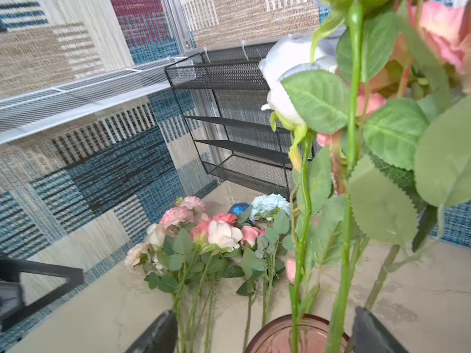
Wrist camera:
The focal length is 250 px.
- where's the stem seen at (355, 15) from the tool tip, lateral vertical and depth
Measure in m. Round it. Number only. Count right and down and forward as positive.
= +0.05, -0.11, +0.10
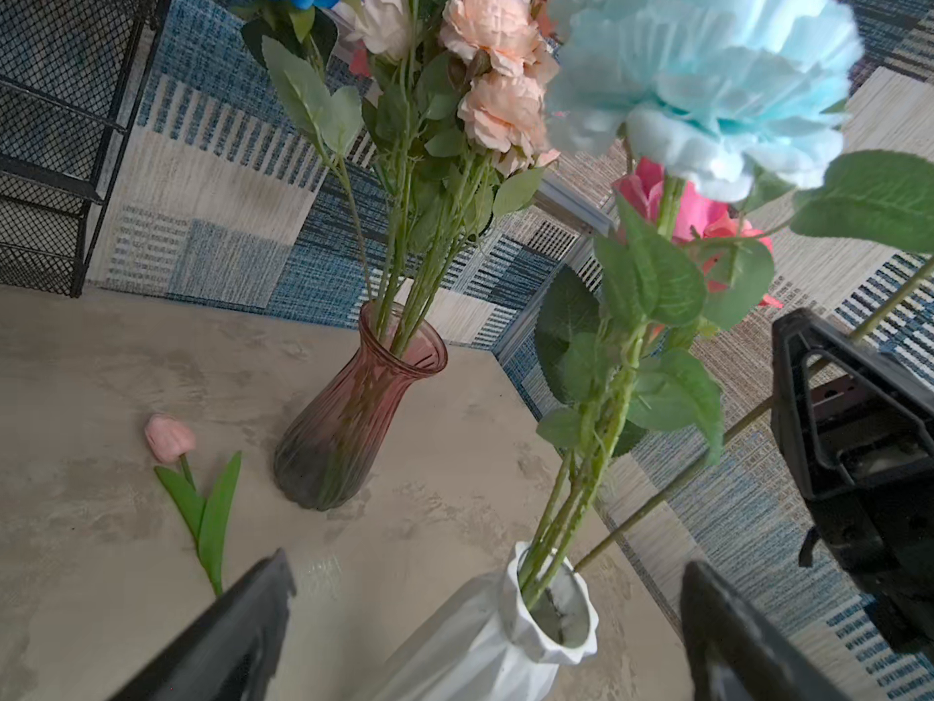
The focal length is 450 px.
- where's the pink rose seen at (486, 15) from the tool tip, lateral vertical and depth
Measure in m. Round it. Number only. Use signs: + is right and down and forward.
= +0.00, -0.13, +0.30
